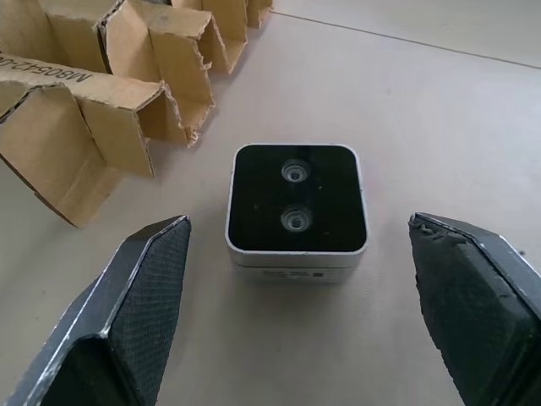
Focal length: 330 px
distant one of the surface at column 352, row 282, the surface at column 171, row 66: the surface at column 171, row 66
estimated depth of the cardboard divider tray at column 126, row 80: 4.4 inches
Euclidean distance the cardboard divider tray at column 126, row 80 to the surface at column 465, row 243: 4.3 inches
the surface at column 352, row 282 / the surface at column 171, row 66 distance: 4.2 inches
